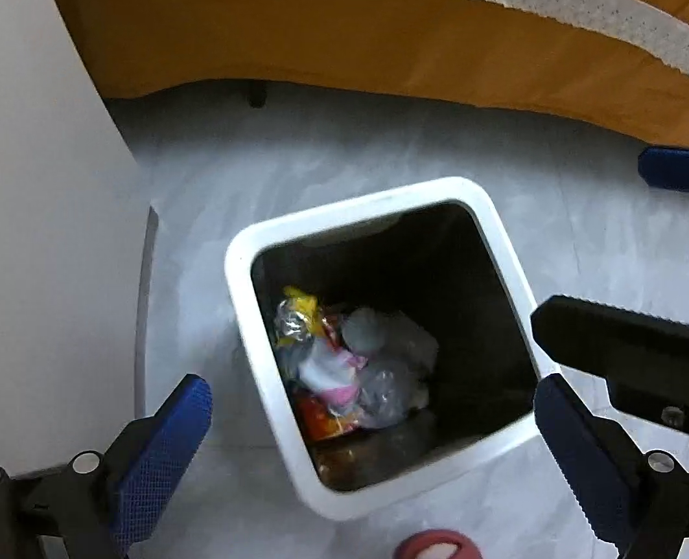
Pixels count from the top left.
greater camera distance (the spot at [444, 387], the spot at [293, 189])	The spot at [293, 189]
distance from the spot at [293, 189] to the spot at [380, 22]	28.9 centimetres
deeper object, the spot at [133, 374] vs the spot at [502, 148]	The spot at [502, 148]
